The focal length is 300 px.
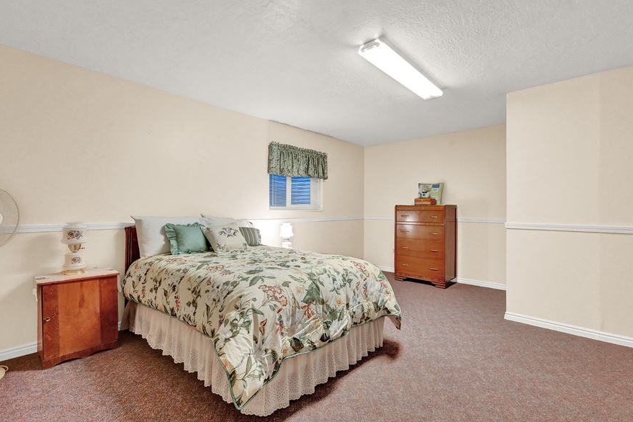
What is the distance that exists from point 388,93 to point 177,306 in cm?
291

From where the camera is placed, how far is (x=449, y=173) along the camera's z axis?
16.3 ft

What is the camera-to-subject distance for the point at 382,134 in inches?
201

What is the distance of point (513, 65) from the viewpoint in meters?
2.68

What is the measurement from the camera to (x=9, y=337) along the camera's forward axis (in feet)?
7.81

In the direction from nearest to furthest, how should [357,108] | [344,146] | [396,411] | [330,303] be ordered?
[396,411] < [330,303] < [357,108] < [344,146]

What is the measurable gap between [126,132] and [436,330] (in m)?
3.58

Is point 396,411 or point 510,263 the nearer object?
point 396,411

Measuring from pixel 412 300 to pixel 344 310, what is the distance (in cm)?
207

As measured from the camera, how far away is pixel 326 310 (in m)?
2.01

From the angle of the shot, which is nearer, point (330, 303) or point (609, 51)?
point (330, 303)

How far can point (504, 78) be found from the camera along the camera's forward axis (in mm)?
2944

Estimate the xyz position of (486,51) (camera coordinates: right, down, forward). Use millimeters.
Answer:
(1365, -1276, 2467)

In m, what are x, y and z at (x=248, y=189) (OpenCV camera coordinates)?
(-0.91, -0.28, 4.12)

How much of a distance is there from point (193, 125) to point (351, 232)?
339 cm

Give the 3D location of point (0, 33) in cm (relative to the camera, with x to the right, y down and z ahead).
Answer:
(-228, -128, 227)

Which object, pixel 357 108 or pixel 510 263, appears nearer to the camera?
pixel 510 263

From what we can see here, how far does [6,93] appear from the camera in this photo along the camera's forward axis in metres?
2.42

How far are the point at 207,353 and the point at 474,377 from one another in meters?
1.81

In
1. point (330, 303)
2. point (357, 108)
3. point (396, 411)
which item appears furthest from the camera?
point (357, 108)

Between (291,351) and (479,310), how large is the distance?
2709mm

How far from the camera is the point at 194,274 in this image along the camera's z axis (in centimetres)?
213

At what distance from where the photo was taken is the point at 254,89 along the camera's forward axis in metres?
3.24
